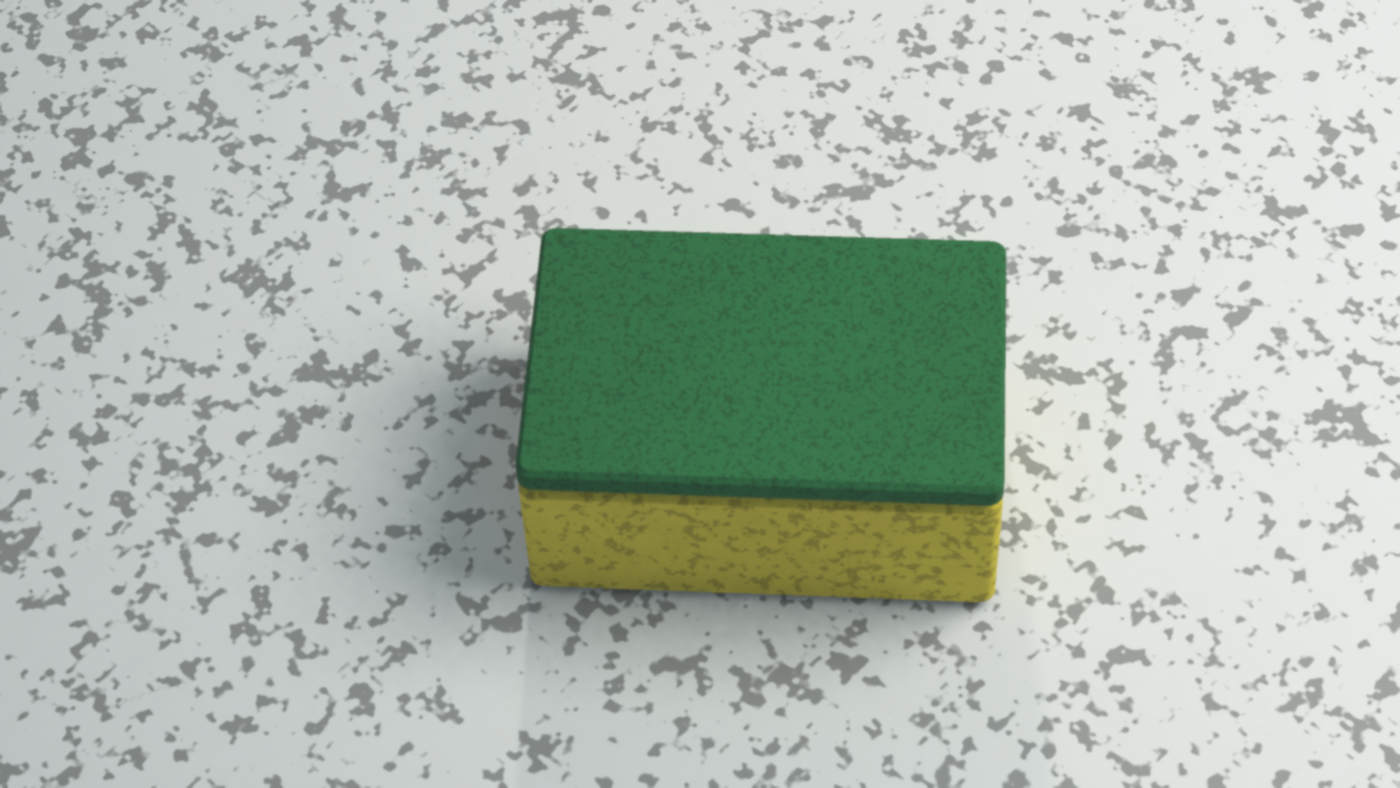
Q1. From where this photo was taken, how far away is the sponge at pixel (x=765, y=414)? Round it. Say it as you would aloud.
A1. Twenty-three inches.

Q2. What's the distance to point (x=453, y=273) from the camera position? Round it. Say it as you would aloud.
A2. Twenty-six inches.

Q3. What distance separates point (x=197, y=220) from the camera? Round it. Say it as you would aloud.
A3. Twenty-six inches.

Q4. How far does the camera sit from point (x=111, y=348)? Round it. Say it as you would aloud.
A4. Twenty-five inches.

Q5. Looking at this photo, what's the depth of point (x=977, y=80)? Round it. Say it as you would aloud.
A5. Twenty-seven inches.

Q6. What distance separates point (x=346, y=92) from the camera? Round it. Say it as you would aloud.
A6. Twenty-seven inches.

